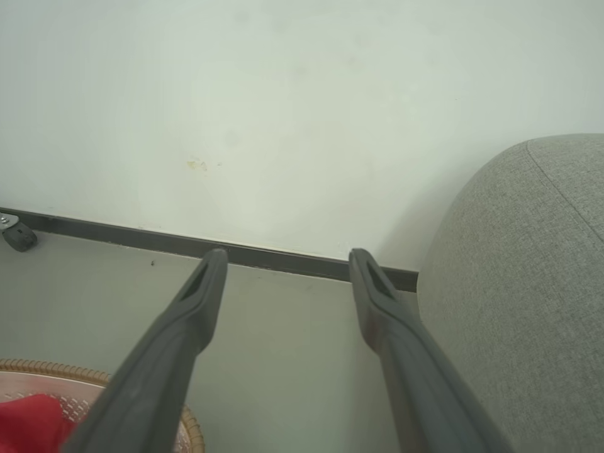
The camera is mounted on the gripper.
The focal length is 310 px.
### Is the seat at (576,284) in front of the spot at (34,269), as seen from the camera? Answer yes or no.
Yes

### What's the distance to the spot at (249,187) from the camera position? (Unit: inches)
Roughly 19.5 inches

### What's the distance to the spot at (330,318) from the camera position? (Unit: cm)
Roughly 50.1 centimetres

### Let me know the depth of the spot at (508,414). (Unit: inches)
Roughly 7.1 inches

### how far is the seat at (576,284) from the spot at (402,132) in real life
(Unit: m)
Roughly 0.266 metres

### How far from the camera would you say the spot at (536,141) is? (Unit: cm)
Roughly 29.6 centimetres

